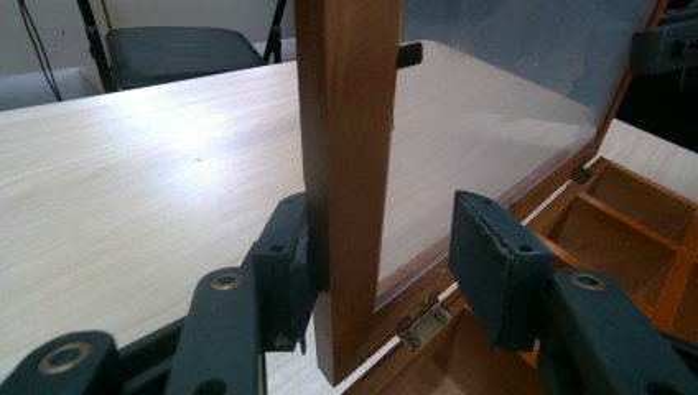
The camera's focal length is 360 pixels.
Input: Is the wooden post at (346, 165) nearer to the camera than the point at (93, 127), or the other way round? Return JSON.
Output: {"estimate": "wooden post at (346, 165)"}
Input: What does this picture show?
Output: A dark gripper has its two fingers on either side of the wooden frame of a clear-paneled lid, which is hinged to a compartmented wooden box on a light table.
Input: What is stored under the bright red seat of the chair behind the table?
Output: The chair's seat is dark, not red.
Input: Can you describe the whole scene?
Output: A wooden box with divided compartments sits open on a pale wood-grain table, its lid with a clear panel standing upright. Dark gripper fingers reach in from the bottom of the view, on either side of the lid's frame. A dark chair stands beyond the table near a light wall.
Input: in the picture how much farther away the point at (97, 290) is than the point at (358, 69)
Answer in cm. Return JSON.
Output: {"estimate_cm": 11.6}
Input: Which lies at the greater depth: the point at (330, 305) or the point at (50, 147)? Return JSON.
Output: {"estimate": "point at (50, 147)"}
